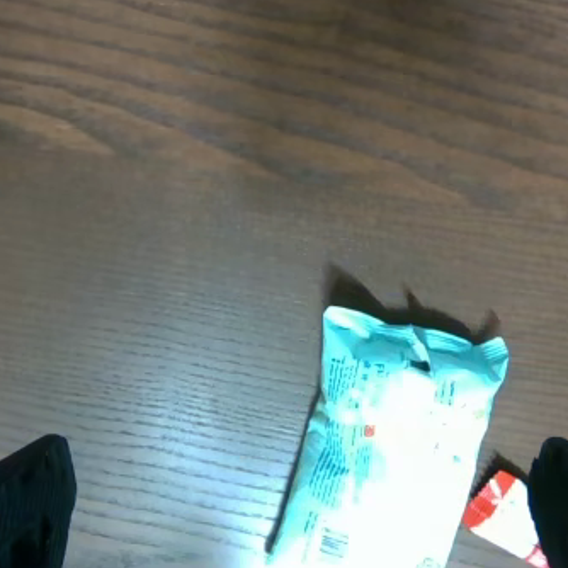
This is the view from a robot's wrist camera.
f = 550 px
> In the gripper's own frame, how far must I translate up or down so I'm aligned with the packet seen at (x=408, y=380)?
Move 6.9cm down.
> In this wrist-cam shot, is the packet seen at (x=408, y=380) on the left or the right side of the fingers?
The answer is right.
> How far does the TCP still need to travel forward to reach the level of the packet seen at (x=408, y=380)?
11.7cm more.
